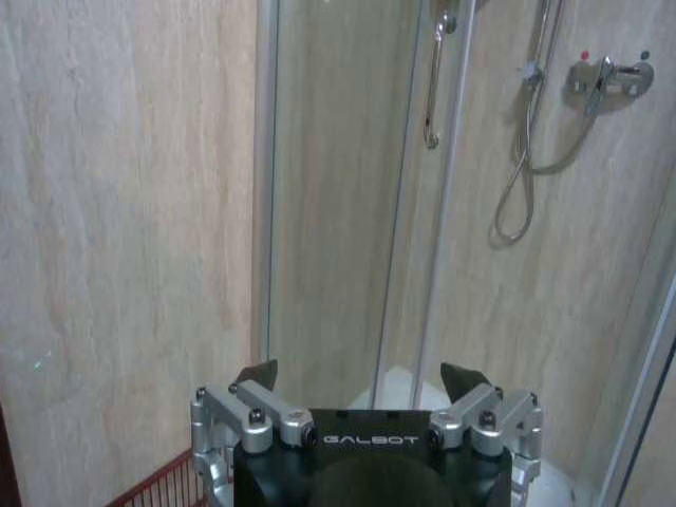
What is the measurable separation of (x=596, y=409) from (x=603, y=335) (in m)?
0.177

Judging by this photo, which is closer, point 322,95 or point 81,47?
point 81,47

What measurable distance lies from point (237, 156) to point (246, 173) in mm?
35

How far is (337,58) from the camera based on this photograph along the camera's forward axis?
2.051 ft

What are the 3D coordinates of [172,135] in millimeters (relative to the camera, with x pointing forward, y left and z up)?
(632, 312, 169)

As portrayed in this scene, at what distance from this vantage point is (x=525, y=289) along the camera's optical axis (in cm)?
113.9

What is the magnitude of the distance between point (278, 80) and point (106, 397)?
0.575 meters

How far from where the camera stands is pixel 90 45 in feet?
1.706

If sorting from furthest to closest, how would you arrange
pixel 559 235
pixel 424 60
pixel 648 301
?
pixel 559 235
pixel 648 301
pixel 424 60

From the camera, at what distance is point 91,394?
629mm

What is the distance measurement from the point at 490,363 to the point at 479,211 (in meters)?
0.408

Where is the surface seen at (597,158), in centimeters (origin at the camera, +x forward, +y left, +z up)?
(100.1, -74.6, 21.7)

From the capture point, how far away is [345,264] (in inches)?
26.60

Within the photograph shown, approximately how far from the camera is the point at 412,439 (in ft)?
0.436

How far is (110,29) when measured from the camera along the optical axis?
1.746ft

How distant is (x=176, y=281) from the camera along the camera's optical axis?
0.697m

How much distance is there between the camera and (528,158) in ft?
3.619

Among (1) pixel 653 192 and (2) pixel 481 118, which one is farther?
(2) pixel 481 118

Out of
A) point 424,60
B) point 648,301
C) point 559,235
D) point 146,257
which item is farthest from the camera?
point 559,235

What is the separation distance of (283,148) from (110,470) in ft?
1.975

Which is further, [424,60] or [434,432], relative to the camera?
[424,60]

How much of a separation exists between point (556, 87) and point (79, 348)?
51.14 inches

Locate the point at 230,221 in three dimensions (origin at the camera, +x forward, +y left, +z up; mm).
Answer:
(754, 244, 60)
